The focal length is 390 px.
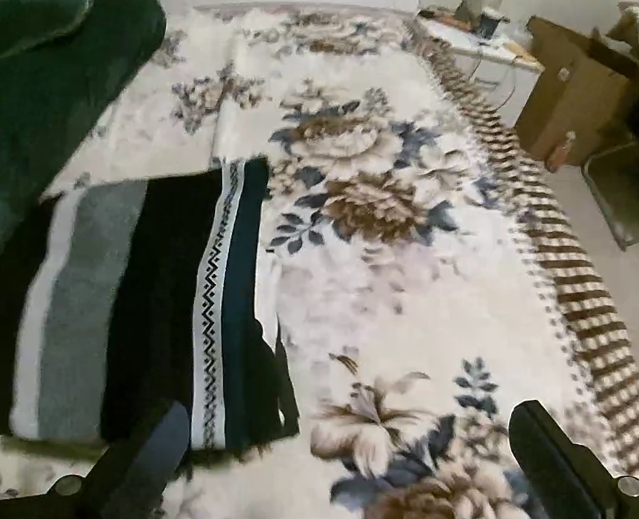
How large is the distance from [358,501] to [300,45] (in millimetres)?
880

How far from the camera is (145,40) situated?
0.67 meters

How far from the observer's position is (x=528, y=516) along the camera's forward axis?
0.866 ft

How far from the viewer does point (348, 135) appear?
0.58 metres

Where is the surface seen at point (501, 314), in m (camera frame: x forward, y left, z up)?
(0.400, -0.208, -0.061)

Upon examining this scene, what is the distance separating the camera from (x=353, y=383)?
1.128 feet

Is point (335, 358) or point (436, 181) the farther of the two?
point (436, 181)

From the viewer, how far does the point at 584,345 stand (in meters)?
0.38

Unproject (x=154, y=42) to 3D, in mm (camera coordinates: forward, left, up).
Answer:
(713, 378, 494)

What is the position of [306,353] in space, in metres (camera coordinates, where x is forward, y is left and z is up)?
(0.358, 0.012, -0.089)

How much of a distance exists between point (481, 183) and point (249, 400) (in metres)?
0.48

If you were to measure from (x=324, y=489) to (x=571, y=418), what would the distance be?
0.28 m

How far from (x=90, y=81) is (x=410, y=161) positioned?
55.7cm

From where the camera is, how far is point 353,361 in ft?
1.17

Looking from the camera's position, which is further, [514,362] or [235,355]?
[514,362]

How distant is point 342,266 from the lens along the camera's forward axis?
42.4 cm

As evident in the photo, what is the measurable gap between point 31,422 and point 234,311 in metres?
0.17

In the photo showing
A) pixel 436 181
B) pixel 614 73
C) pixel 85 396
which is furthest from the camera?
pixel 614 73

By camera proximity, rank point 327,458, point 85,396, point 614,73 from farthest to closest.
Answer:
point 614,73 → point 327,458 → point 85,396

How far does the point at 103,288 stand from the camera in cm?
23.4

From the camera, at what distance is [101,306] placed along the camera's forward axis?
0.23m

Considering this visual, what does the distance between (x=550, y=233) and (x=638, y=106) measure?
4.199 ft

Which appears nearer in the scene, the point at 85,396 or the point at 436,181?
the point at 85,396
